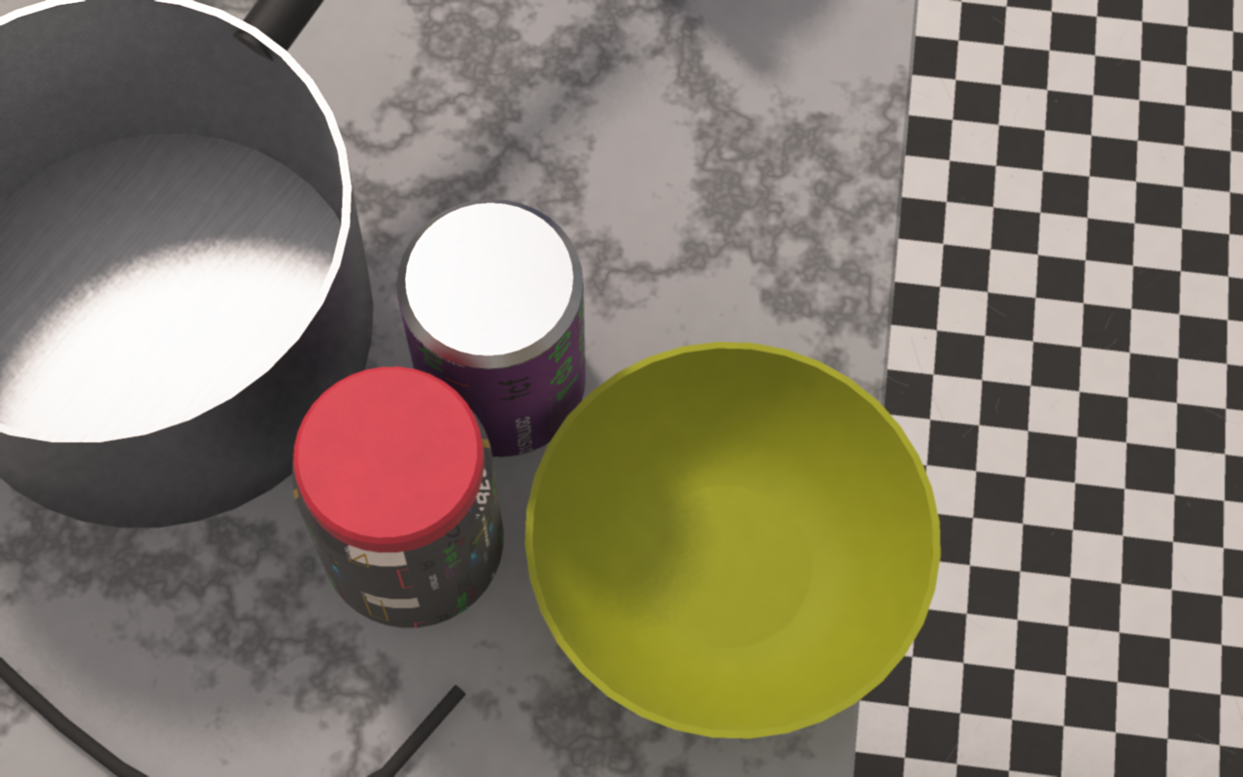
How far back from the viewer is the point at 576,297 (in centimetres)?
82.6

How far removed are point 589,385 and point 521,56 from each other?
6.72 inches

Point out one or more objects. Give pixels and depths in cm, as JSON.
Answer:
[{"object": "can", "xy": [498, 318], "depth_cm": 82.0}]

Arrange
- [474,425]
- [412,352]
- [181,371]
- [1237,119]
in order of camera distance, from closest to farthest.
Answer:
[474,425] → [412,352] → [181,371] → [1237,119]

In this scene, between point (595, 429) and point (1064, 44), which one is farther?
point (1064, 44)

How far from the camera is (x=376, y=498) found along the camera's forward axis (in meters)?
0.786

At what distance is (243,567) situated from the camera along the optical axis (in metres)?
0.896

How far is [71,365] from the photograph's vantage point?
3.037 feet

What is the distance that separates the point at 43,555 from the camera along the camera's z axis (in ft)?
2.945

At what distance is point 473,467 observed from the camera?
2.596ft

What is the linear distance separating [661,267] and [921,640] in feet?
2.841

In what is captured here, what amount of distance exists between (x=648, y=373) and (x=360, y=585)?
0.151 metres

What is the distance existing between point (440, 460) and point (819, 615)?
19.1cm

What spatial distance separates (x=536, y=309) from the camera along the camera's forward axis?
821 mm

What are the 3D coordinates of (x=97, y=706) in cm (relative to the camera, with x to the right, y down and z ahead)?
(-21.9, 13.3, 87.3)

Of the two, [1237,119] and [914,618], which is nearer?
[914,618]

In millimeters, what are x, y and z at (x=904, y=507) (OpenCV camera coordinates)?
(118, 50, 871)

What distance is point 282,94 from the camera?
0.892 meters
